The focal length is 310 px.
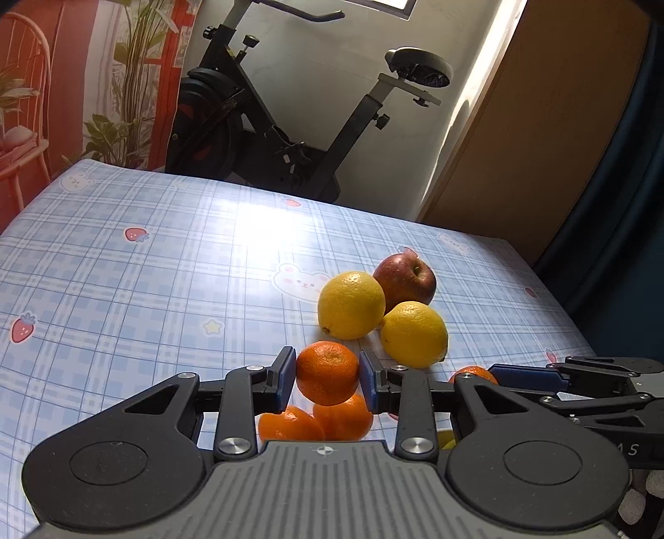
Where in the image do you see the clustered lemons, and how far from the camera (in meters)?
(351,305), 0.246 meters

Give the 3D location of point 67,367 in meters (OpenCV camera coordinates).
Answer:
(-0.188, 0.063, 0.162)

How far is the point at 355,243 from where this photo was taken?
404 millimetres

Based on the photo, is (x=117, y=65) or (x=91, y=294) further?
(x=117, y=65)

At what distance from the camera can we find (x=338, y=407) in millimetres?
190

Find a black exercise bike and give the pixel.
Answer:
[266, 125]

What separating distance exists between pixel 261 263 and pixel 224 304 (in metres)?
0.071

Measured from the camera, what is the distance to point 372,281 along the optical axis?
26.1 centimetres

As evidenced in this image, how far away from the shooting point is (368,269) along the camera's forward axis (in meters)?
0.371

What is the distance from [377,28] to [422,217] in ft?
2.704

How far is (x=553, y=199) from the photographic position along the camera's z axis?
0.554 metres

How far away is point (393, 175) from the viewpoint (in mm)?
1252

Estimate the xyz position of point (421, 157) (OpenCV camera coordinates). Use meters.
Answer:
(0.399, -0.515, 1.176)

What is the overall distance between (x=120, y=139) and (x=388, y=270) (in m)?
0.867

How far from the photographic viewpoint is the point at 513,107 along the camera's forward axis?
47.5 centimetres

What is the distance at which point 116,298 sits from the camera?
222 millimetres

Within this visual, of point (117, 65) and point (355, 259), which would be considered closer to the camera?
point (355, 259)

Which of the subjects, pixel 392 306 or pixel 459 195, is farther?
pixel 459 195

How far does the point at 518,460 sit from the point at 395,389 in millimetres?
56
